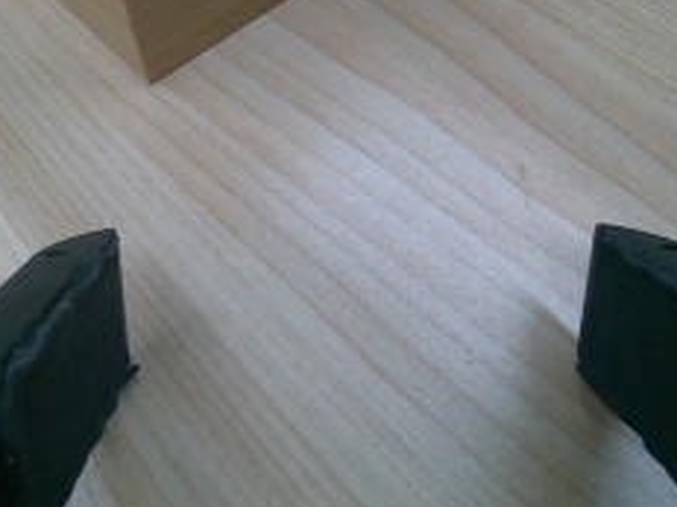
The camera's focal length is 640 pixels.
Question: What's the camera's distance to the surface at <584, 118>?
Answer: It's roughly 129 mm from the lens.

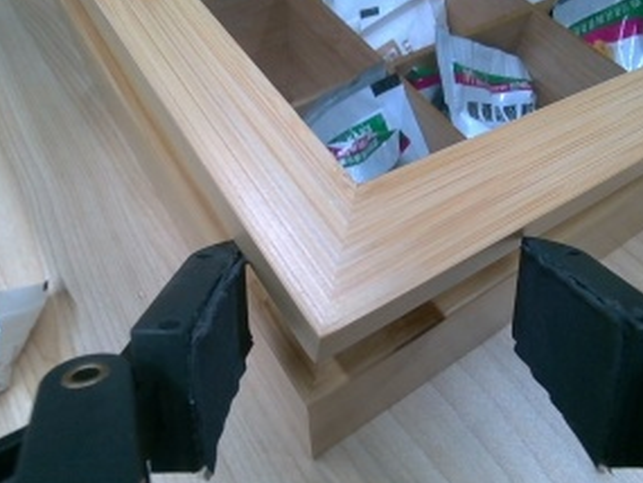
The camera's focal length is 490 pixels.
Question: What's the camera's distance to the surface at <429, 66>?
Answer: It's roughly 166 mm from the lens.

